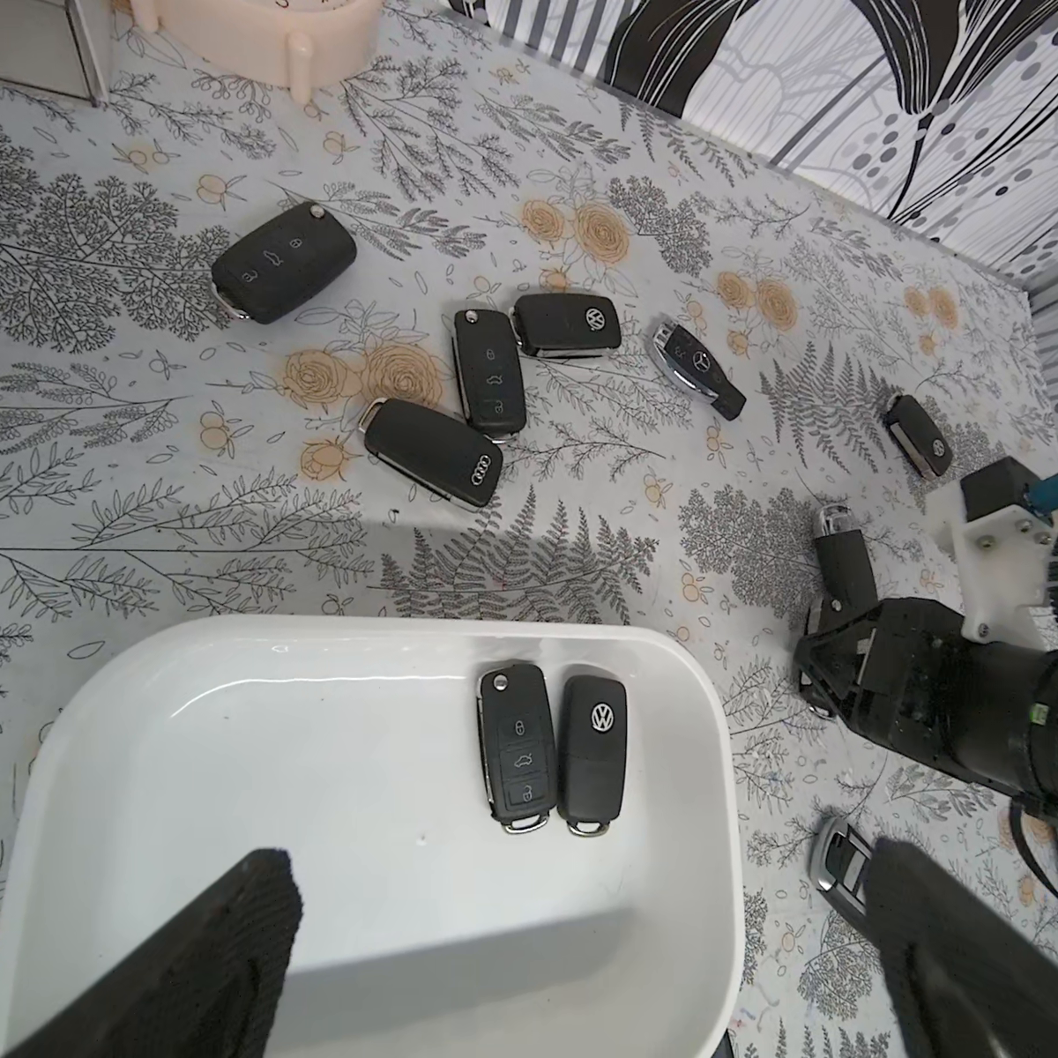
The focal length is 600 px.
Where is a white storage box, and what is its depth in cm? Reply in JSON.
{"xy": [97, 733], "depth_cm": 18.4}
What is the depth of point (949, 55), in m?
0.448
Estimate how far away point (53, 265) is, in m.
0.252
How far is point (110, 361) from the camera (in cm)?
25.4
